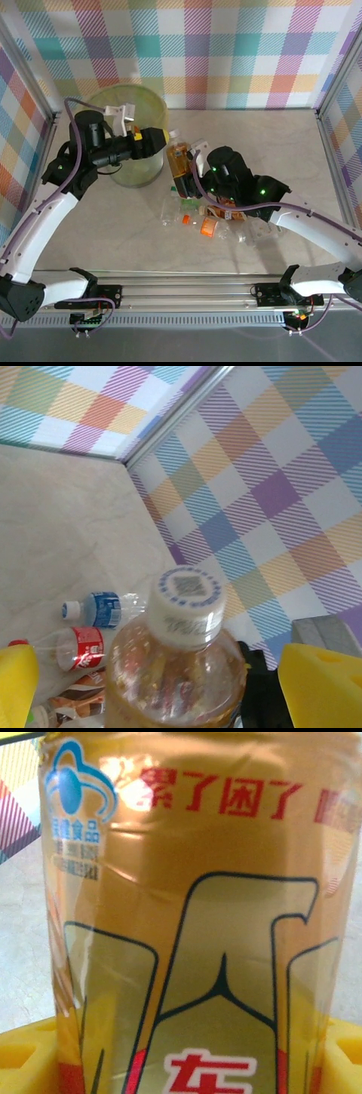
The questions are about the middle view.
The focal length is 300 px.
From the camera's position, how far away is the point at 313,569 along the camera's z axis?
71.7cm

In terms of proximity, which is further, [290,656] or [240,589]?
[240,589]

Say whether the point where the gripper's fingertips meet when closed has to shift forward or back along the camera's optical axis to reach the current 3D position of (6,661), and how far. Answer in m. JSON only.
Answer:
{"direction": "back", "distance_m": 0.019}

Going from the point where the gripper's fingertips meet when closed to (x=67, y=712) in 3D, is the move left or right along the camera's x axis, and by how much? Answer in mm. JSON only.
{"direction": "left", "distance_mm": 142}

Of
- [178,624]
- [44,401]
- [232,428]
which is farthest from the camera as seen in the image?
[232,428]

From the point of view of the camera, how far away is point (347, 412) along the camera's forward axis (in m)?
0.644

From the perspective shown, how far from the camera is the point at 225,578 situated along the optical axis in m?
0.830

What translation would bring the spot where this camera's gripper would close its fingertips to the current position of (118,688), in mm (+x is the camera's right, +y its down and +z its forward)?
(-20, 27, 35)

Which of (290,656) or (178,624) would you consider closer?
(290,656)

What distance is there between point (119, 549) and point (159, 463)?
34.6cm

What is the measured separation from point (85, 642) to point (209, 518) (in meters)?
0.517

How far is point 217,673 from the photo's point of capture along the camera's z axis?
0.421 feet

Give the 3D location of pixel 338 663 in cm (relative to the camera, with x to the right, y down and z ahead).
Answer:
(4.0, 3.0, 7.9)

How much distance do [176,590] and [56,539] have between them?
0.496 m

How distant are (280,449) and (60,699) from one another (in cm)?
67.9

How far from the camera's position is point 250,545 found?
784 millimetres

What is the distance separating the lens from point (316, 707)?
3.03 inches

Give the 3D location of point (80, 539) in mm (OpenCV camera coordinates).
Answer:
(-208, -16, 597)

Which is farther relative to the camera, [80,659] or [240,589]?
[240,589]

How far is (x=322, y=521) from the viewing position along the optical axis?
2.281 ft

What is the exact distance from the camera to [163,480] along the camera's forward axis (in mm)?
892

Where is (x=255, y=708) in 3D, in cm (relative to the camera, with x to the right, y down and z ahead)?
(5.4, 11.8, 22.0)

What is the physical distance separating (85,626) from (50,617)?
0.194ft

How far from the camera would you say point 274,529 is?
74.9 cm

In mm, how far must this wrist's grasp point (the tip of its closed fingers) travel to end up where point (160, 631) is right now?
26

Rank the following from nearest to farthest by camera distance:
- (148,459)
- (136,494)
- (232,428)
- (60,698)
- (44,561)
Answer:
(60,698) → (44,561) → (232,428) → (136,494) → (148,459)

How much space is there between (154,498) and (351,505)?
51.6cm
